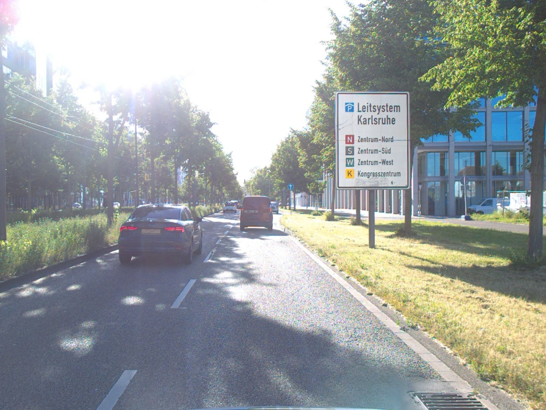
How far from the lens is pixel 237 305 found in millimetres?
8511

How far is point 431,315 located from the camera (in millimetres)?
7356

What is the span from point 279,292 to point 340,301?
51.3 inches

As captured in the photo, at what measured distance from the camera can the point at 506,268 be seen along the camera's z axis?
41.8 ft

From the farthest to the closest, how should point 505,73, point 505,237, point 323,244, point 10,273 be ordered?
point 505,237 > point 323,244 > point 505,73 > point 10,273

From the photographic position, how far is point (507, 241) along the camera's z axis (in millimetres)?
20080

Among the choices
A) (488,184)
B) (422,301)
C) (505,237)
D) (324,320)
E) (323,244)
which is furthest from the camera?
(488,184)

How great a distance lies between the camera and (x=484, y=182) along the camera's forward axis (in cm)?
6084

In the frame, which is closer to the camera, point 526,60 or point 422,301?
point 422,301

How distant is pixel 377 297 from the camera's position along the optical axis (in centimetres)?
912

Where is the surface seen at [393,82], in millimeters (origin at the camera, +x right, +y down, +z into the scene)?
(4268, -4127, 19643)

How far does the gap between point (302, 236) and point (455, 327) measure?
1574cm

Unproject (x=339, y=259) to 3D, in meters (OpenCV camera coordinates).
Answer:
(1.67, 1.30, 13.93)

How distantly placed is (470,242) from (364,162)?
18.3ft

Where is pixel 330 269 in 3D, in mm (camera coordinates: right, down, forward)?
(1373, 1449, 13137)

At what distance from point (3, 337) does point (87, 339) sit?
977 millimetres

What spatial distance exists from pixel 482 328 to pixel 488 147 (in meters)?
56.6

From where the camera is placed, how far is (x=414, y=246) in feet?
60.2

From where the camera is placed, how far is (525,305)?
831cm

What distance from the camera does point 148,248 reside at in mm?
11867

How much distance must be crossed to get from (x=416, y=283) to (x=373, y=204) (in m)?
69.6

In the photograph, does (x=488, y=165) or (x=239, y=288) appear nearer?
(x=239, y=288)
